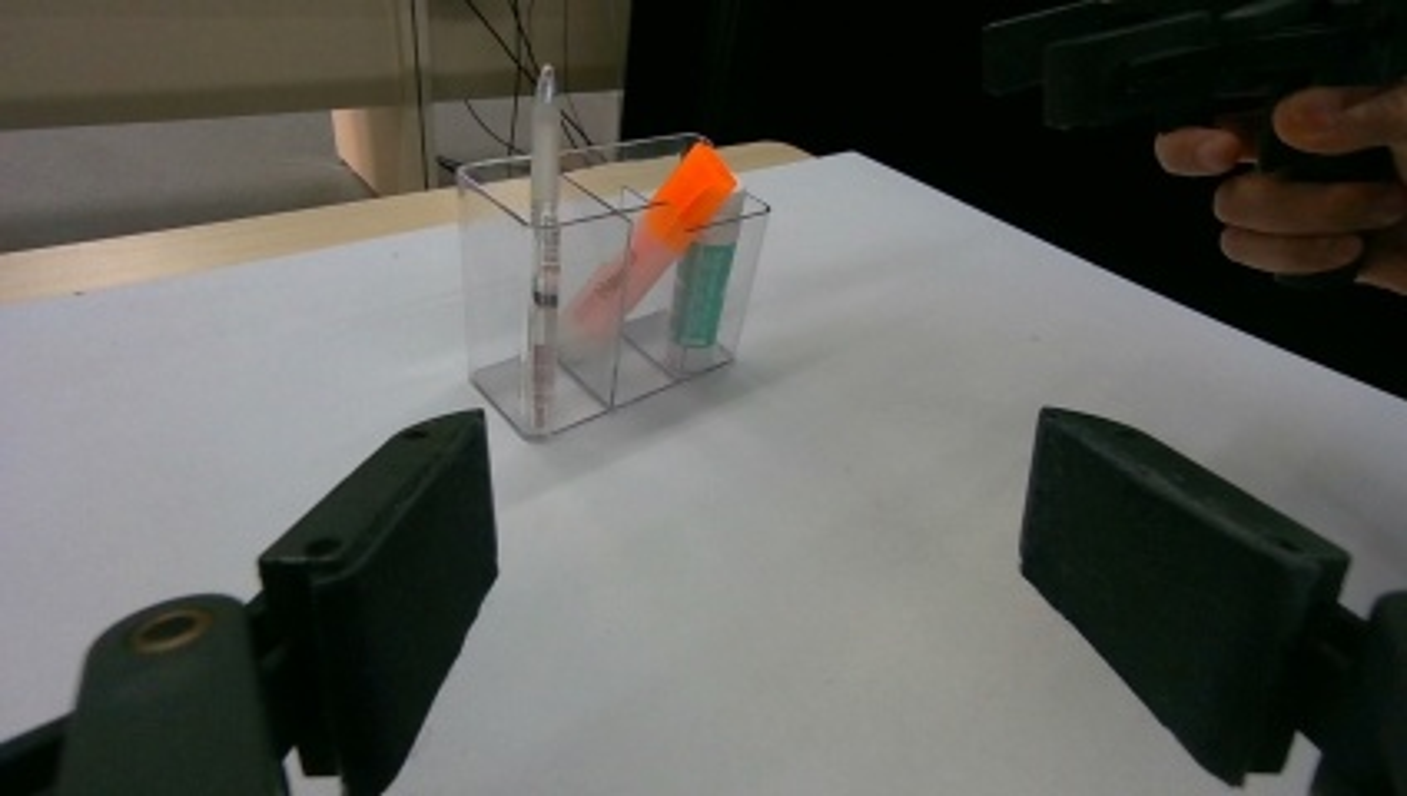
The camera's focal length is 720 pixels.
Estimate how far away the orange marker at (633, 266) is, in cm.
29.4
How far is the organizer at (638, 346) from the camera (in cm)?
32.8
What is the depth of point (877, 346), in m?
0.422
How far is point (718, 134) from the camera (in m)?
1.476
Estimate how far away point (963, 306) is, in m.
0.478
